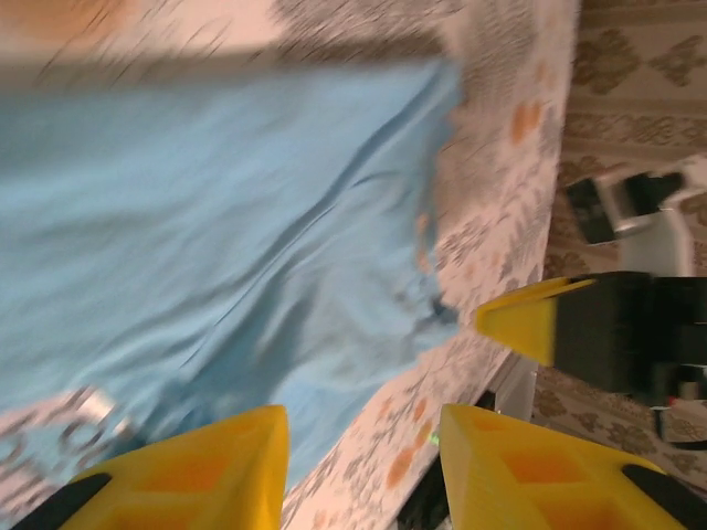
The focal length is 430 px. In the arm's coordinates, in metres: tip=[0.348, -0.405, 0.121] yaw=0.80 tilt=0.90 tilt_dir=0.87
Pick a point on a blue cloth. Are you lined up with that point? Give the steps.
Blue cloth: at (210, 240)
Where the gripper would land if lowered vertically: (148, 300)
Error right in the picture ≈ 0.025 m
Error up in the picture ≈ 0.016 m
Picture right, in the arm's axes = (cos(yaw), sin(yaw)) = (cos(0.80), sin(0.80)) = (0.697, 0.717)
Picture up, in the arm's axes = (-sin(yaw), cos(yaw)) = (-0.717, 0.697)
Move = error right · picture right + error up · picture up = 0.025 · (0.697, 0.717) + 0.016 · (-0.717, 0.697) = (0.006, 0.029) m
Goal = tip + move = (0.348, -0.405) + (0.006, 0.029) = (0.354, -0.376) m
Length of the move = √(0.006² + 0.029²) = 0.030 m
Lined up (within 0.02 m)? 0.030 ≥ 0.02, so no
